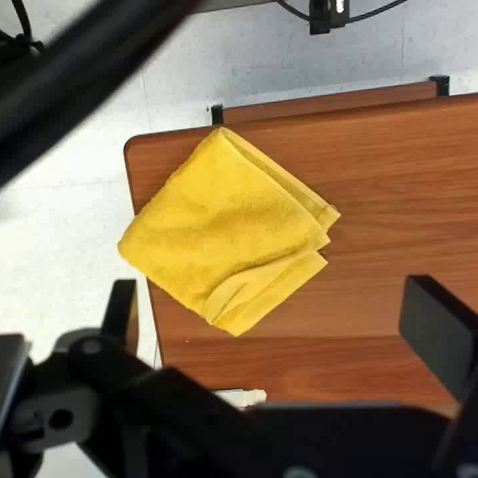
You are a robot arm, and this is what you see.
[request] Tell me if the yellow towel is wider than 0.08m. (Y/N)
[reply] Y.
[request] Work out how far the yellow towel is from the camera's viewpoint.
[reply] I'd say 0.485m.
